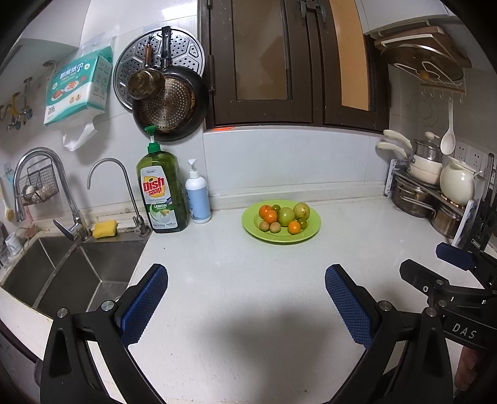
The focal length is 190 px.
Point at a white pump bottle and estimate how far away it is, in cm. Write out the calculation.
Pixel: (198, 199)
Opposite edges: (187, 193), (207, 189)
Span in the image = √((207 − 187)² + (193 − 189)²) = 20 px
True span ≈ 5.7 cm
Depth = focal length × true span ÷ span in the image = 190 × 5.7 ÷ 20 = 54.1 cm
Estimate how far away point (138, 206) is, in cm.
56.9
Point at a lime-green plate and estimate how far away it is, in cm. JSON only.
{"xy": [311, 231], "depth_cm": 46.3}
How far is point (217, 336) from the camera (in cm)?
25.3
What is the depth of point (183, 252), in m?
0.441
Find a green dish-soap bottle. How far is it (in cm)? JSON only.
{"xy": [163, 193], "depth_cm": 45.5}
